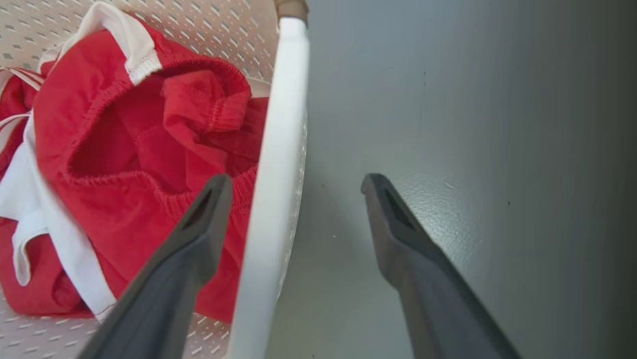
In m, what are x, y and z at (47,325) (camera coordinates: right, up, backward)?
(-0.162, -0.088, -0.187)

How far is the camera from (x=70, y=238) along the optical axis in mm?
184

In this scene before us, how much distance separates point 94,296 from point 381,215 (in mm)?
185

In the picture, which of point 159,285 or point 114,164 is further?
point 114,164

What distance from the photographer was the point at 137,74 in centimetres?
17.5

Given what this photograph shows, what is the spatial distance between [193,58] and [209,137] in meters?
0.05

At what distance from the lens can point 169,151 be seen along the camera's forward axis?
192 millimetres

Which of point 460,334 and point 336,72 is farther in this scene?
point 336,72

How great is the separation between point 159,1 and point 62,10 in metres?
0.08

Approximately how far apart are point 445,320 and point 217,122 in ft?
0.48

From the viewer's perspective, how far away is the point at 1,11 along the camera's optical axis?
7.50 inches

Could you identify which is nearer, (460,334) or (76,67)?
(460,334)

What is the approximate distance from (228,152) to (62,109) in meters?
0.10

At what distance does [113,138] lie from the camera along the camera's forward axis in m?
0.19

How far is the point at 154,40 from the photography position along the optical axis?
188 mm

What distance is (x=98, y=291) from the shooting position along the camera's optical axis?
0.19 m

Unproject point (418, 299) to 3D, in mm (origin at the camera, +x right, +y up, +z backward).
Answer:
(21, -25, -75)

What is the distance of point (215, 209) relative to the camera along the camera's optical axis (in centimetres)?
9.0

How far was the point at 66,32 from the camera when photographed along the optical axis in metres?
0.21

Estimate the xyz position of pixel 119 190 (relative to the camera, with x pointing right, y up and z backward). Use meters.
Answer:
(-0.116, -0.007, -0.185)

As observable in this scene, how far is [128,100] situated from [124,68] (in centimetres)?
1.8
